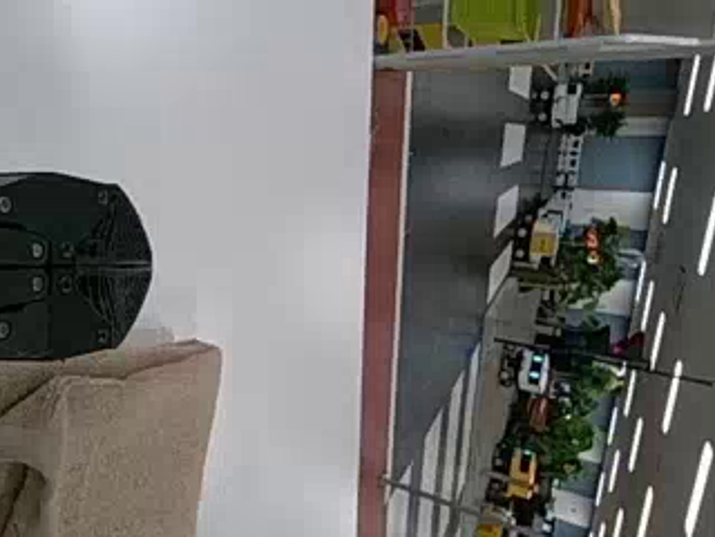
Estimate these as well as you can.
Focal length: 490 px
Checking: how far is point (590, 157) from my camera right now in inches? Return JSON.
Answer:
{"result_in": 431.0}
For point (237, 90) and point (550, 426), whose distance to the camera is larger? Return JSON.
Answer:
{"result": "point (550, 426)"}
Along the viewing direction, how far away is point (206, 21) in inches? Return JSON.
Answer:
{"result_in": 12.3}
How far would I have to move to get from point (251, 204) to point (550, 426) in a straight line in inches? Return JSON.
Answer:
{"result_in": 421.0}
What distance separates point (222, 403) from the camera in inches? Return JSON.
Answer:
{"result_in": 15.2}
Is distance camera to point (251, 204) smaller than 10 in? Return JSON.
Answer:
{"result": false}
